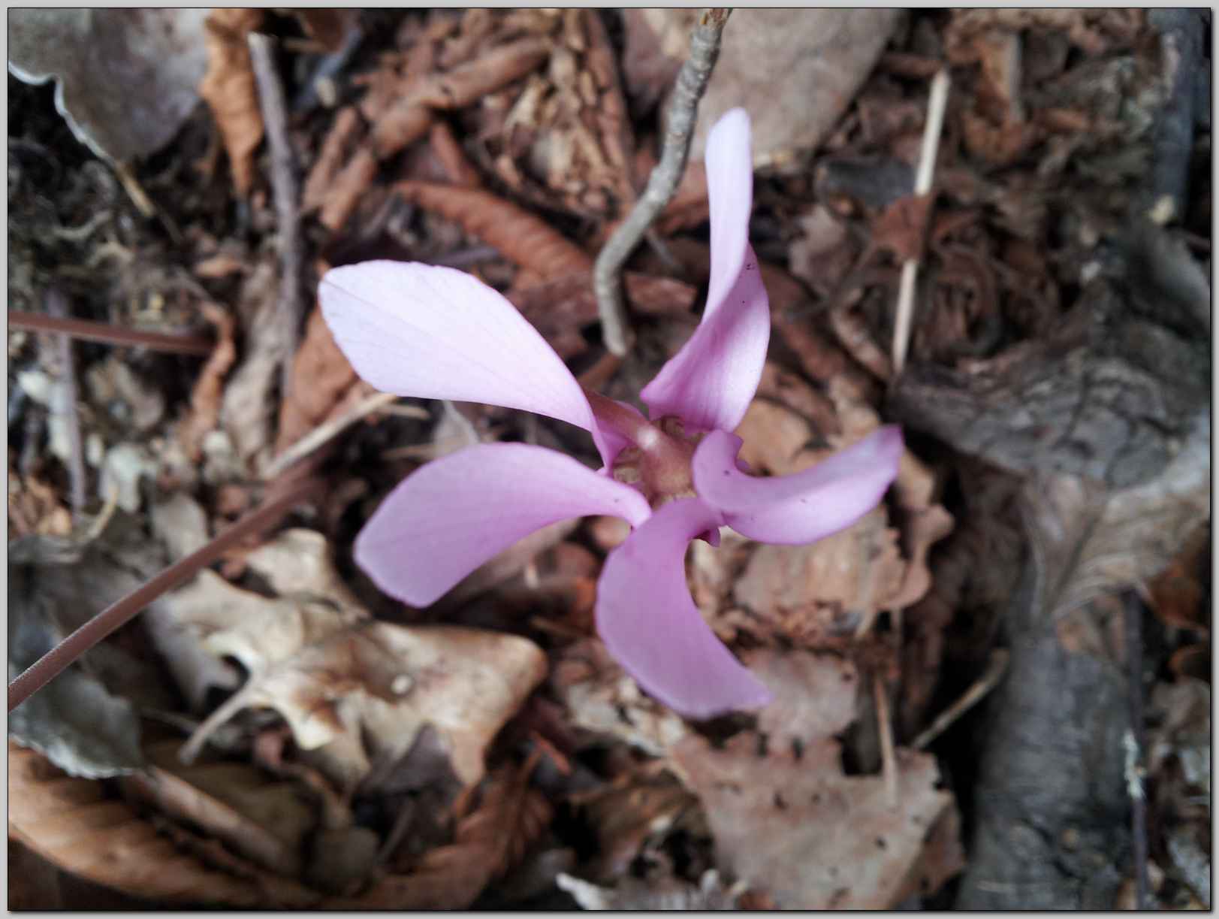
Input: Find the distance between the spot at pixel column 628, row 431 and the camera. [centimeters]
Output: 7.3 centimetres.
Input: How much distance lies between the cyclamen petal at column 730, row 301 and the pink cyclamen flower at column 633, row 450, point to point, in centimeters?
Output: 1.3 centimetres.
Input: Give the 3D distance separating the spot at pixel column 656, row 581 and the spot at pixel column 440, row 294. [centimeters]
Output: 2.5 centimetres.
Input: Is the cyclamen petal at column 730, row 301 nearer than 17 centimetres to the camera or not? Write 1 for yes and 0 for no.
Output: 1
Input: Can you tell how far the pink cyclamen flower is from the camera, in centimeters?
Output: 7.3 centimetres.
Input: Could you work out the distance between the spot at pixel column 574, row 485 and the spot at pixel column 628, row 431, in centimeters?
Output: 0.7 centimetres.
Input: Is the spot at pixel column 574, row 485 in excess of 14 centimetres from the lens? Write 1 for yes and 0 for no.
Output: 0
Input: From the camera, how far is the spot at pixel column 656, row 581, in centimeters?
Output: 6.4 centimetres.
